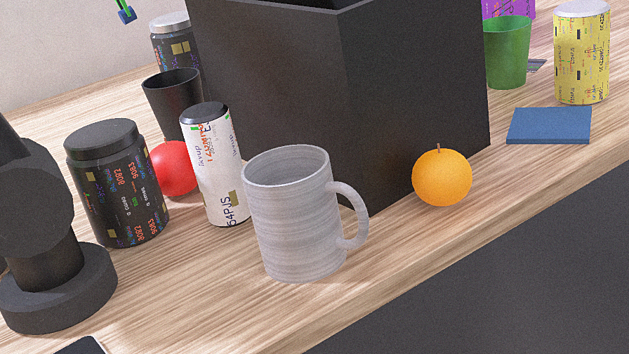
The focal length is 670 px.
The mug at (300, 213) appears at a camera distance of 60.0 cm.
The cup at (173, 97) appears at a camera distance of 90.6 cm.
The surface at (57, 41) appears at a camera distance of 130.6 cm.
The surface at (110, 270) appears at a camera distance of 67.1 cm.
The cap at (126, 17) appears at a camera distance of 103.1 cm.
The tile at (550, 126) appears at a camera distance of 81.3 cm.
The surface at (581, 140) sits 77.2 cm from the camera.
